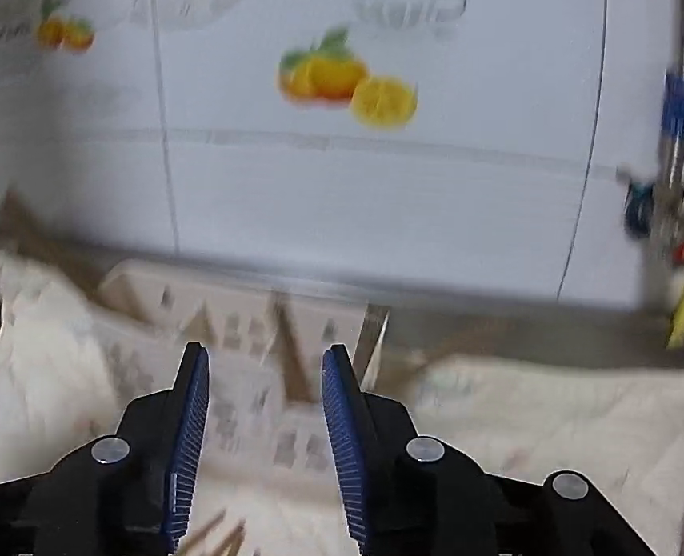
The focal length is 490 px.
Distance between point <438, 502> and point <519, 38> please
Answer in m.
Answer:
The 3D distance between point <438, 502> and point <519, 38> comes to 0.307 m.
Is point <513, 134> nearer to the camera than point <438, 502>, or the other way round?
Answer:
Looking at point <438, 502> and point <513, 134>, the camera sits closer to point <438, 502>.
Need depth of point <595, 313> from the camera. Answer in m.
Answer:
The distance between the lens and point <595, 313> is 0.363 m.
How far off is point <618, 502> from whoever took this picture? Answer in m.
Answer:
The estimated depth of point <618, 502> from the camera is 0.328 m.
Depth reading at point <599, 460>? Answer in m.
Answer:
The estimated depth of point <599, 460> from the camera is 0.362 m.
